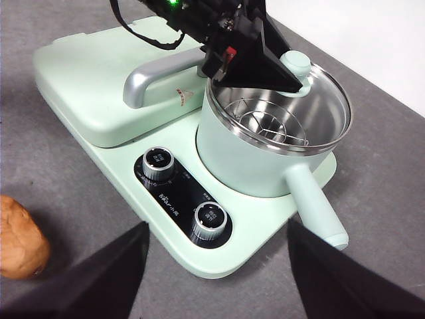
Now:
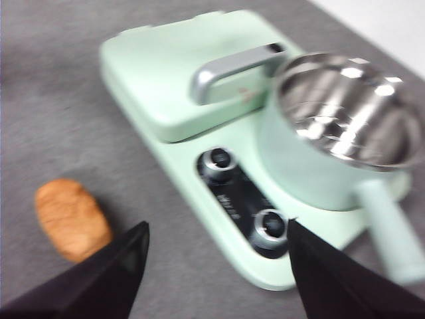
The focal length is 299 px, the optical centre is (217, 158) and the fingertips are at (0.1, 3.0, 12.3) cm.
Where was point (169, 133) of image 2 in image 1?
[106, 138]
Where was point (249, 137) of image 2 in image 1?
[189, 137]
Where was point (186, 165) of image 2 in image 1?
[125, 168]
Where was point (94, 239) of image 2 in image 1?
[31, 252]
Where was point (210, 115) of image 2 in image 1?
[148, 118]
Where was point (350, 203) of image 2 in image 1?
[284, 188]
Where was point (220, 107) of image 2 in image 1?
[158, 109]
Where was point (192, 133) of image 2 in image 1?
[130, 136]
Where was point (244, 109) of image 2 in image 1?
[183, 110]
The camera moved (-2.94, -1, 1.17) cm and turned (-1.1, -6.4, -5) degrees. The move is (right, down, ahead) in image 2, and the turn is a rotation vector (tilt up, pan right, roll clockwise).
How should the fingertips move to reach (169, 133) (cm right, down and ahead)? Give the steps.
Match in image 1: (106, 138)
Lens distortion: small
Corrected for the turn = (106, 138) rotated by (1.1, 6.4, 5) degrees = (145, 125)
Disparity in x = 145 - 169 = -24 px
Pixels from centre = 145 - 217 = -72 px
Depth = (focal length * move right - pixels from centre * move ahead) / disparity = (299 * (-2.94) - (-72) * 1.17) / (-24) = (-879.06 - (-84.24)) / (-24) = -794.82 / (-24) = 33.1 cm
Right of the camera = (x - centre x) * depth / focal length = (169 - 217) * 33.1 / 299 = -5.3 cm
Down from the camera = (y - centre y) * depth / focal length = (133 - 158) * 33.1 / 299 = -2.8 cm
Offset = (right, down, depth) - fingertips = (-5.3, -2.8, 33.1) - (0.1, 3.0, 12.3) = (-5.4, -5.8, 20.8) cm
Is that point where the fingertips would close? no
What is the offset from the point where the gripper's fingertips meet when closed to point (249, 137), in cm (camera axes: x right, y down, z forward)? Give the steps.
Match in image 1: (189, 137)
Lens distortion: small
Corrected for the turn = (189, 137) rotated by (1.1, 6.4, 5) degrees = (225, 130)
Disparity in x = 225 - 249 = -24 px
Pixels from centre = 225 - 217 = 8 px
Depth = (focal length * move right - pixels from centre * move ahead) / disparity = (299 * (-2.94) - 8 * 1.17) / (-24) = (-879.06 - 9.36) / (-24) = -888.42 / (-24) = 37.0 cm
Right of the camera = (x - centre x) * depth / focal length = (249 - 217) * 37.0 / 299 = 4.0 cm
Down from the camera = (y - centre y) * depth / focal length = (137 - 158) * 37.0 / 299 = -2.6 cm
Offset = (right, down, depth) - fingertips = (4.0, -2.6, 37.0) - (0.1, 3.0, 12.3) = (3.9, -5.6, 24.7) cm
Is that point where the fingertips would close? no
